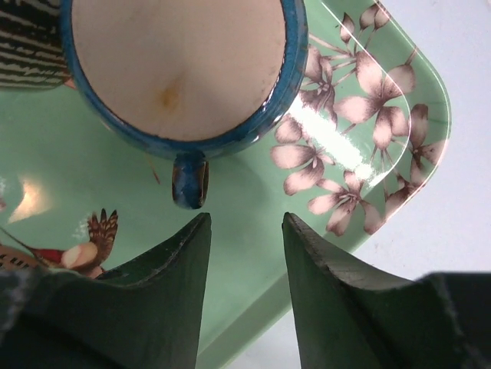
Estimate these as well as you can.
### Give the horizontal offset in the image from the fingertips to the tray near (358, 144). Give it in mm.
right 62 mm

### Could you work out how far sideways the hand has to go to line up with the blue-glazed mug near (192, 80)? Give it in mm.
left 16 mm

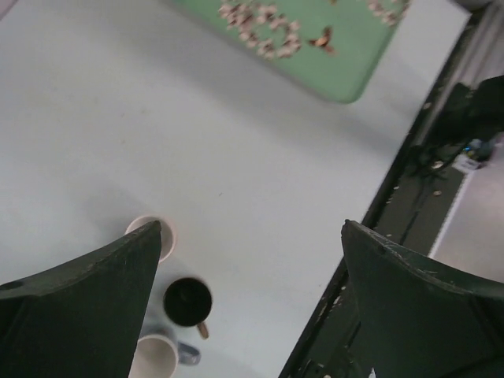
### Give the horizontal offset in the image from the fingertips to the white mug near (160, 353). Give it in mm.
left 129 mm

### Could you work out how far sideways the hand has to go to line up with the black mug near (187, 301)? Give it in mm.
left 95 mm

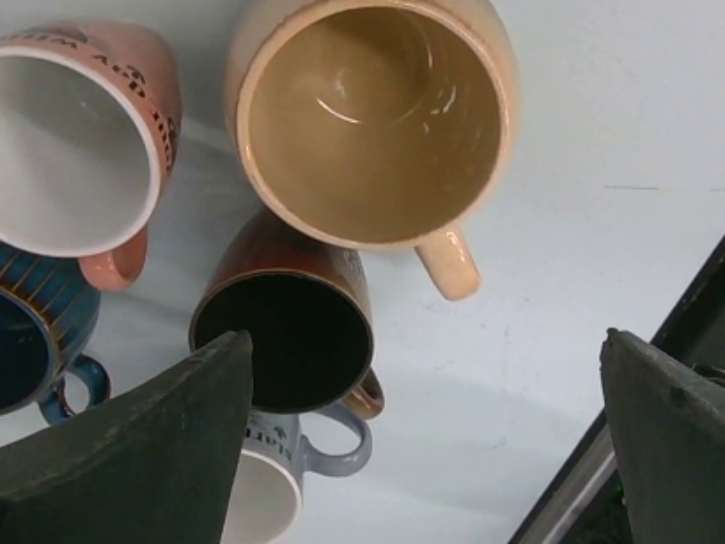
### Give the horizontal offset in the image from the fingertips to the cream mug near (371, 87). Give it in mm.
left 24 mm

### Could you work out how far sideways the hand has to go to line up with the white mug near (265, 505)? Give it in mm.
left 74 mm

